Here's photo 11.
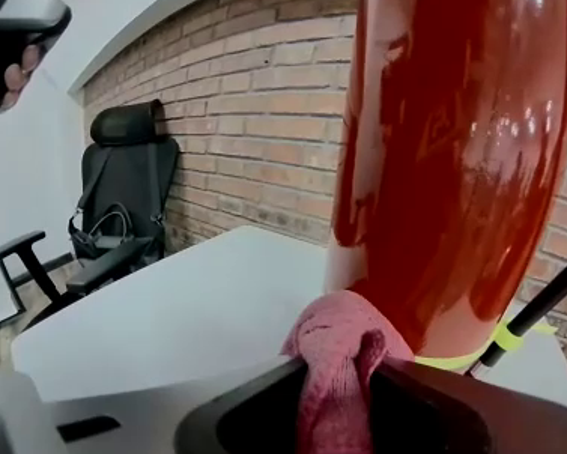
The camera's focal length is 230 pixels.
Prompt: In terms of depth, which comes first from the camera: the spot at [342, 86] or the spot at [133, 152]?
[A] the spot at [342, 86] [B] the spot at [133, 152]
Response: A

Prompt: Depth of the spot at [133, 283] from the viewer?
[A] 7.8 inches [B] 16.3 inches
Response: B

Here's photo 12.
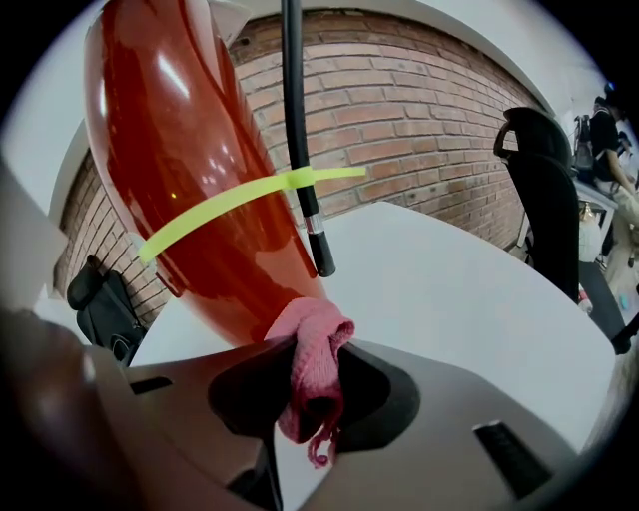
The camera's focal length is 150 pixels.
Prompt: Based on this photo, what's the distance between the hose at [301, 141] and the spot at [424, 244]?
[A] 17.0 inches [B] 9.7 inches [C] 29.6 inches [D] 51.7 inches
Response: B

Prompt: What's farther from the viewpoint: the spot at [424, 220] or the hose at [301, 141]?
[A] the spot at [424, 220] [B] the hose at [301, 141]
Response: A

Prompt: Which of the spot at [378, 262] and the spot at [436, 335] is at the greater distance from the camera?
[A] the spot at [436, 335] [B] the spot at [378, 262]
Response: B

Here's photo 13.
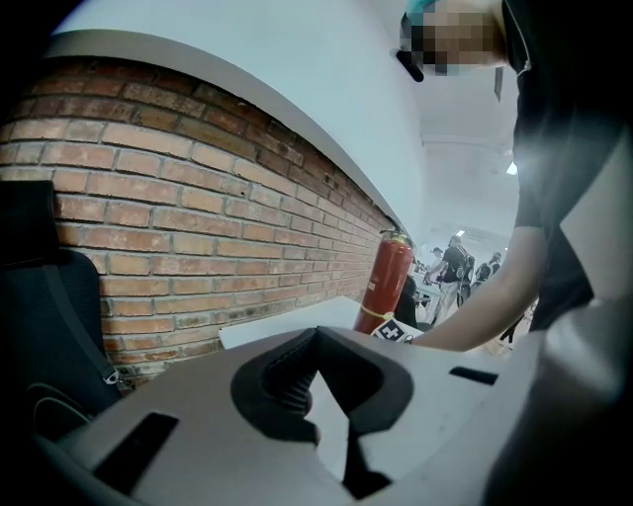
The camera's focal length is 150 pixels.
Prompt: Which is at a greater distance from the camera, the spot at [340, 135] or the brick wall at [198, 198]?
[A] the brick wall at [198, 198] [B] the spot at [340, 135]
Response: B

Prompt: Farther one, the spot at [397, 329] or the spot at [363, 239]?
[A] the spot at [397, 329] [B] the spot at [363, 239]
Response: B

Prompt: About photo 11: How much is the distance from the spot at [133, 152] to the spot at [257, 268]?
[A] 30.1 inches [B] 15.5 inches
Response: A

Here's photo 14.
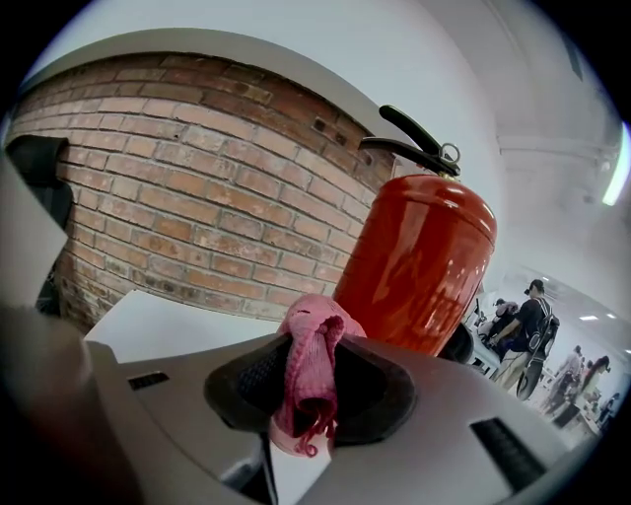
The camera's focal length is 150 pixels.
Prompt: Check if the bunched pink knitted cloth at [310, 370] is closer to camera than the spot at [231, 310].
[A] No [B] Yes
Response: B

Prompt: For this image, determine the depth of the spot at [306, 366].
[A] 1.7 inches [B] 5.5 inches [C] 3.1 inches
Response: C

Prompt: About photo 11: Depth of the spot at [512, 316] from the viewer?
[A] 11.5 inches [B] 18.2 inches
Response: A

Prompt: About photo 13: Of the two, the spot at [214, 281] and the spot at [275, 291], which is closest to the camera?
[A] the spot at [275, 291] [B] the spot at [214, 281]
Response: B

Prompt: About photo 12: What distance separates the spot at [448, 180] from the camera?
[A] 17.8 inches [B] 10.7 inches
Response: A

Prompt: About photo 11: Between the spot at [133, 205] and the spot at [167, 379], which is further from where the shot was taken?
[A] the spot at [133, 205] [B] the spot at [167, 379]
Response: A

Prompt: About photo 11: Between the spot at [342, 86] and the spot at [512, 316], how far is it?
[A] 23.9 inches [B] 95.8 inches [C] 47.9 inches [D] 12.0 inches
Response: A

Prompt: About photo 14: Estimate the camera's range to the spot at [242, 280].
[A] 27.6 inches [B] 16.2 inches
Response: B

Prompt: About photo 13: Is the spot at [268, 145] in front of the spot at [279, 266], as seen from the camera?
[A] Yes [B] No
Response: A

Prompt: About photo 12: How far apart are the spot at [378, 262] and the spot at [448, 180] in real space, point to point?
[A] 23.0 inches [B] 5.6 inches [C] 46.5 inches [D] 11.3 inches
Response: A

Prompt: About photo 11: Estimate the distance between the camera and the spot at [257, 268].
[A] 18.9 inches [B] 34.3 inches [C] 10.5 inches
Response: A

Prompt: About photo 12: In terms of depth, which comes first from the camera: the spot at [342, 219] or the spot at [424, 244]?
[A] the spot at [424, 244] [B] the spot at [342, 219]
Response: A

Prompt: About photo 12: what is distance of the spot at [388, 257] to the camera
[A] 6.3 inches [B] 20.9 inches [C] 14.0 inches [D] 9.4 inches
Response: D

